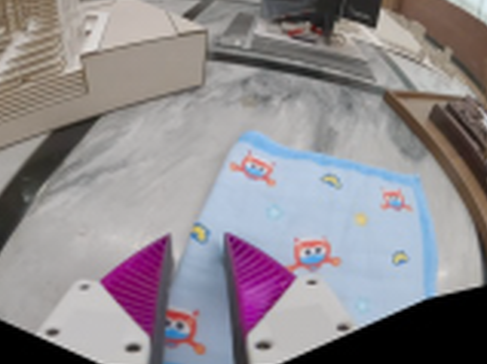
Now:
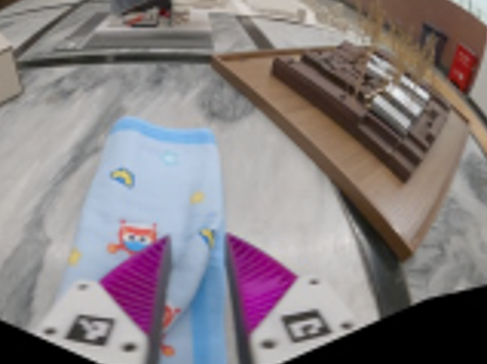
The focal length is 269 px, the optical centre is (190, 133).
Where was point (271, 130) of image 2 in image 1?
[441, 172]
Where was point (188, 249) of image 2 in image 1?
[428, 272]
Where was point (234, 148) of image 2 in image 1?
[426, 186]
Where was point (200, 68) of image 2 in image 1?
[376, 100]
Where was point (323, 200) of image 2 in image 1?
[470, 235]
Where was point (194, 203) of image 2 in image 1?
[424, 234]
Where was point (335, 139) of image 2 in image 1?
[473, 186]
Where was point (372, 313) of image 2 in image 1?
out of view
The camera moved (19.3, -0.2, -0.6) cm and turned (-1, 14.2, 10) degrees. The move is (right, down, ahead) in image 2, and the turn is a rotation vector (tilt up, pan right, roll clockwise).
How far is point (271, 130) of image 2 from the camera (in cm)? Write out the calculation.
Match in image 1: (441, 172)
Lens distortion: too large to triangulate
Depth ≈ 34.0 cm
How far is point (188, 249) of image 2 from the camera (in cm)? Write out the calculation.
Match in image 1: (428, 272)
Lens distortion: too large to triangulate
Depth ≈ 19.0 cm
